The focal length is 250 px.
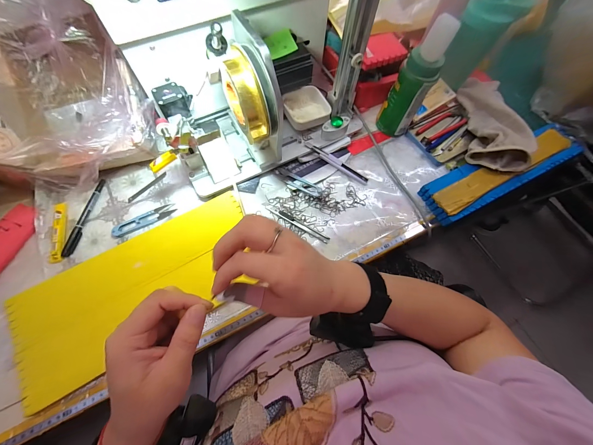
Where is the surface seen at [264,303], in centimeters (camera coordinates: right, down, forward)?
(-2.7, 6.9, 21.6)

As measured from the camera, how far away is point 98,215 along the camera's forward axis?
1.387 feet

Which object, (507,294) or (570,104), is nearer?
(570,104)

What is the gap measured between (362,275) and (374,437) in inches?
5.11

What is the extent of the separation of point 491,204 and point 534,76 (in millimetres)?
586

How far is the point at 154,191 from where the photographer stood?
0.445 meters

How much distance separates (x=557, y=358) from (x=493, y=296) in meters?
0.267

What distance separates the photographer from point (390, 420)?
201mm

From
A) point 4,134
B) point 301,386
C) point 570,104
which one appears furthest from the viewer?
point 570,104

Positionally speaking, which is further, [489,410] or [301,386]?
[301,386]

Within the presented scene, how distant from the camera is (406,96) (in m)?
0.438

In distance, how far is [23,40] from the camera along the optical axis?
0.370m

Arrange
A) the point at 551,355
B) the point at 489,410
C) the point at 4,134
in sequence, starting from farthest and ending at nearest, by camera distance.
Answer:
the point at 551,355
the point at 4,134
the point at 489,410

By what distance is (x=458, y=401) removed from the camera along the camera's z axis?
0.201 meters

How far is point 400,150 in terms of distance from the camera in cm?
50.3

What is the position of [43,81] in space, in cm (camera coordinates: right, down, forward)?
(-41.1, -22.8, 40.8)

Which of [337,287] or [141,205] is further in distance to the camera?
[141,205]

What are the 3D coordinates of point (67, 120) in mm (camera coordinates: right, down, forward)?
(-393, -174, 431)

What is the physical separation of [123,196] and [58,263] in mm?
137

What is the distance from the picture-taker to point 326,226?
42.8 cm

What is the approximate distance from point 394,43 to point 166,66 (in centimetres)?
38.1

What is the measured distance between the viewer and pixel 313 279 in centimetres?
20.6

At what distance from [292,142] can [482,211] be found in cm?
96.8
